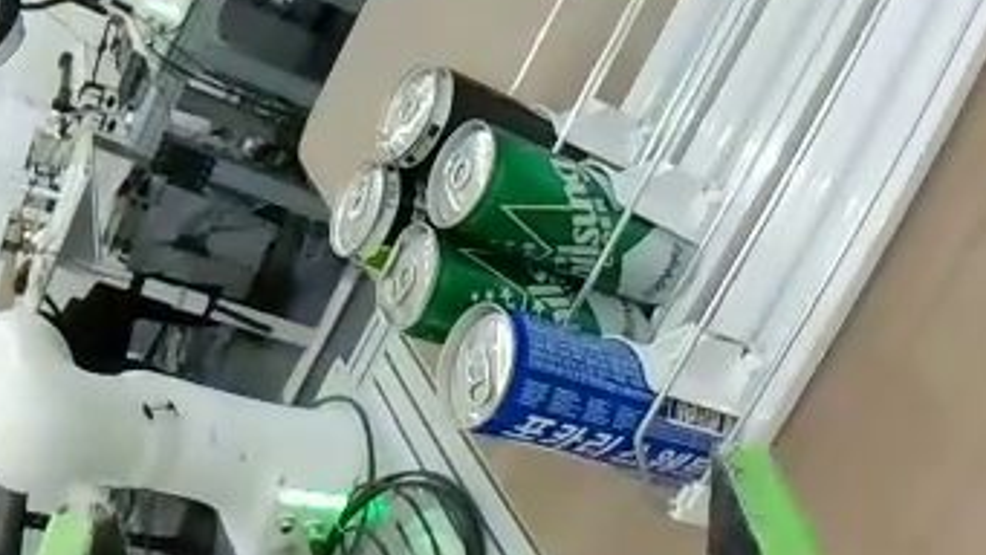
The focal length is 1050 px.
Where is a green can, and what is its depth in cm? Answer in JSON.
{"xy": [521, 200], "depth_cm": 46.0}
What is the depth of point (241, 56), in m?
2.660
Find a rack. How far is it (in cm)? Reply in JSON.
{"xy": [785, 117], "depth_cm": 50.4}
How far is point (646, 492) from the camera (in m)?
0.510
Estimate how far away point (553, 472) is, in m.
0.574
